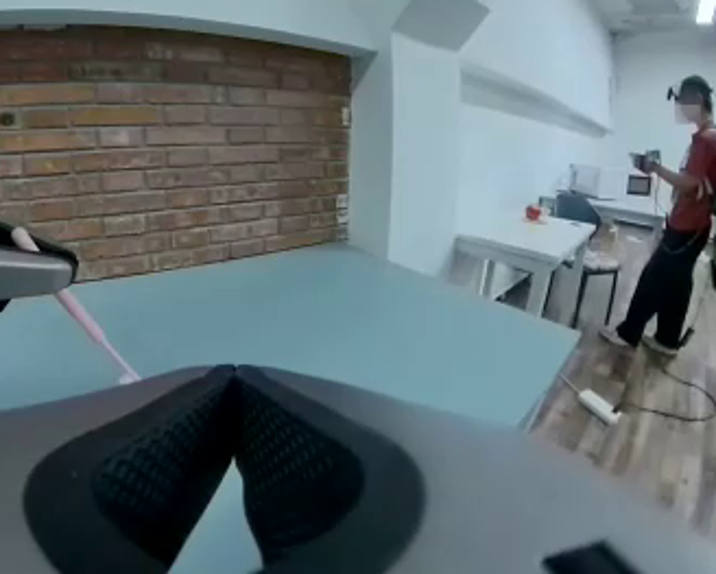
- Which has the larger depth value, the spot at pixel (426, 201) or the spot at pixel (64, 68)?
Options: the spot at pixel (426, 201) | the spot at pixel (64, 68)
- the spot at pixel (426, 201)
- Could you estimate how far the spot at pixel (398, 160) is from the camera?
Options: 101.7 centimeters | 28.7 centimeters | 54.0 centimeters
- 101.7 centimeters
- How far is the spot at pixel (197, 25) from me, looking through this camera?
Options: 30.7 centimeters | 17.6 centimeters | 53.8 centimeters | 10.0 centimeters
- 53.8 centimeters
- Compute the norm of the vector from the spot at pixel (426, 201) to the spot at pixel (64, 68).
Options: 54.3 centimeters | 116.4 centimeters | 79.5 centimeters | 37.1 centimeters
- 116.4 centimeters
- Distance of the spot at pixel (398, 160) relative to the spot at pixel (367, 140)?
Options: 19.0 centimeters | 12.7 centimeters
- 12.7 centimeters
- Measure the spot at pixel (16, 31) to the spot at pixel (197, 25), straight line.
Options: 94.0 centimeters | 44.5 centimeters | 198.9 centimeters
- 44.5 centimeters
- In terms of distance to the camera, which is greater: the spot at pixel (16, 31) or the spot at pixel (367, 140)?
Options: the spot at pixel (16, 31) | the spot at pixel (367, 140)
- the spot at pixel (367, 140)
- What distance is the spot at pixel (79, 171) from the camera at?
Options: 30.6 centimeters | 54.1 centimeters
- 54.1 centimeters
